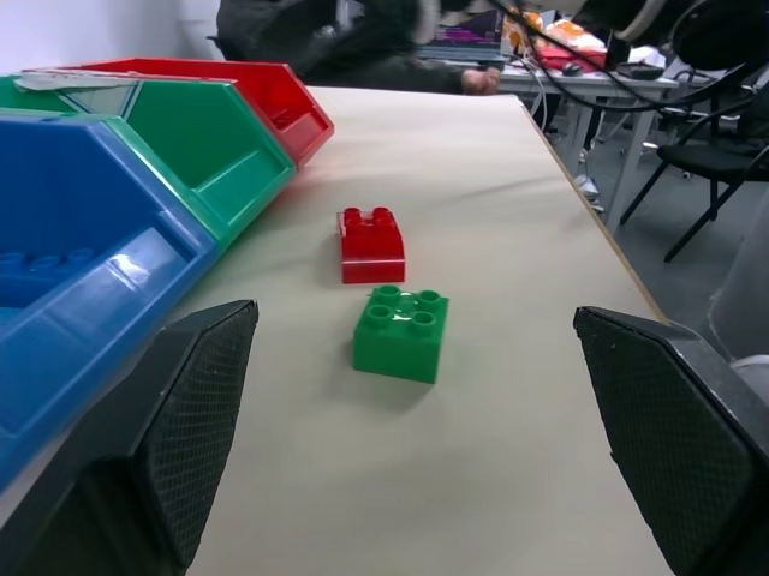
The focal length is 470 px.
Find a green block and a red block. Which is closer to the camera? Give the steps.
Green block: at (399, 330), depth ≈ 17.5 cm
Red block: at (369, 234), depth ≈ 25.0 cm
Depths: 17.5 < 25.0
Answer: green block
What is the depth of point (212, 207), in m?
0.216
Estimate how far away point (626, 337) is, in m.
0.083
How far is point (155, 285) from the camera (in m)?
0.165
